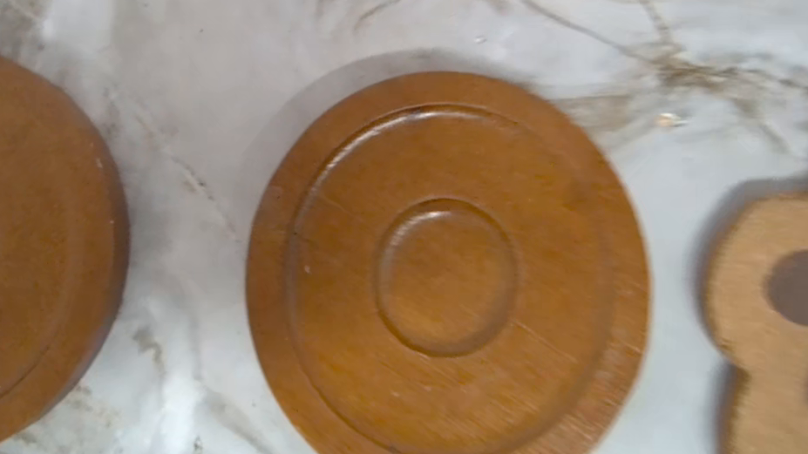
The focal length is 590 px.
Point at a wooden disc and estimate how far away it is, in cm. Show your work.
Pixel: (448, 273)
Endpoints: (267, 378), (626, 198)
Span in the image = √((626 - 267)² + (378 - 198)²) = 402 px
Actual span ≈ 10.6 cm
Depth = focal length · actual span / span in the image = 590 · 10.6 / 402 = 15.6 cm
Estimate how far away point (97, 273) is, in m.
0.156
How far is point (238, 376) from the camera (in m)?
0.162
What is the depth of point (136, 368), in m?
0.162
